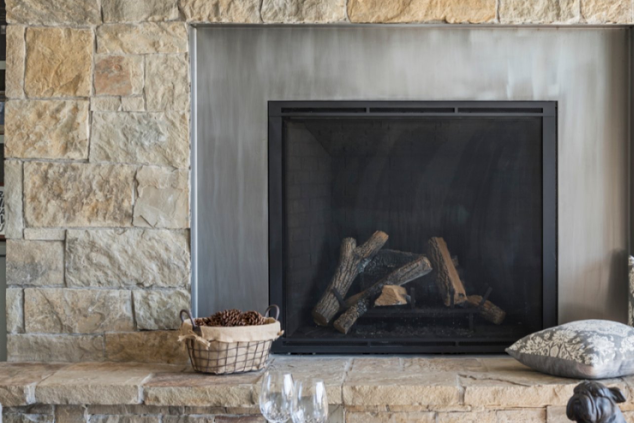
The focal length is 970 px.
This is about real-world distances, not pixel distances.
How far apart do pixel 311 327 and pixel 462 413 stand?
693 mm

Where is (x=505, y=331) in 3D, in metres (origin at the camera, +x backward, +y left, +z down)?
(-3.43, -0.67, 0.43)

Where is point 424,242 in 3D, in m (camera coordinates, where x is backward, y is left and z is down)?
(-3.46, -0.39, 0.11)

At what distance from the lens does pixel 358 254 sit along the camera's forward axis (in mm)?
3471

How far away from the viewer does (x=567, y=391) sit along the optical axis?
291cm

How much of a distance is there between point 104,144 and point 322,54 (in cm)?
81

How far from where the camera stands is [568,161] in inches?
132

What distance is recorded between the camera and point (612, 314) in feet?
11.0

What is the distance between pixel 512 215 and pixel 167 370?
4.28ft

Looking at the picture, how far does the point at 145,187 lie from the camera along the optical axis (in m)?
3.35

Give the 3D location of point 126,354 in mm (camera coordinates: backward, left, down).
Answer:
(-3381, 648, 485)

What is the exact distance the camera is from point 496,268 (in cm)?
345

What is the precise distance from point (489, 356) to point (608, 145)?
0.85 metres

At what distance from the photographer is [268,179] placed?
11.2 ft

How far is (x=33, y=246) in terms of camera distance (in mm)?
3382

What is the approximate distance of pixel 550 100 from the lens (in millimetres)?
3347

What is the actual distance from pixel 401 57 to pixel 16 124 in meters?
1.33

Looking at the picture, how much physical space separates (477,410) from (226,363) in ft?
2.61
